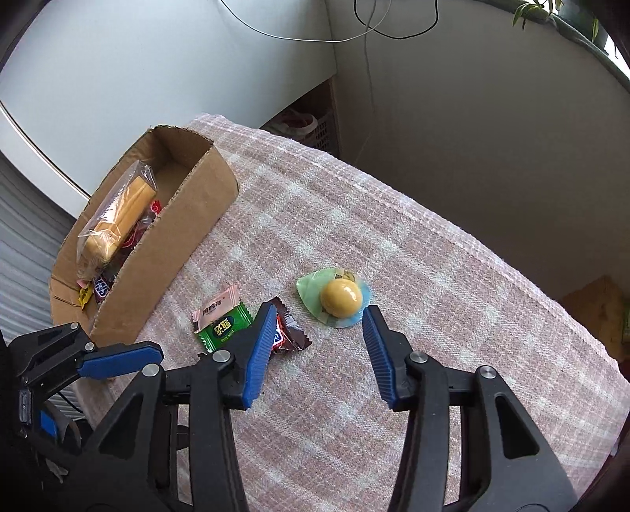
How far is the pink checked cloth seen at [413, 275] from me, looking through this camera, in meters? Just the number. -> 0.167
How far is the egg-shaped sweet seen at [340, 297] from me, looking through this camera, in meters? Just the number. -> 0.153
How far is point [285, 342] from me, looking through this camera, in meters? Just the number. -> 0.152
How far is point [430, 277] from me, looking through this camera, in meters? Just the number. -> 0.164
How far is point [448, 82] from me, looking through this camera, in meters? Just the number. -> 0.343
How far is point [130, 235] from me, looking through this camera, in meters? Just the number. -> 0.182
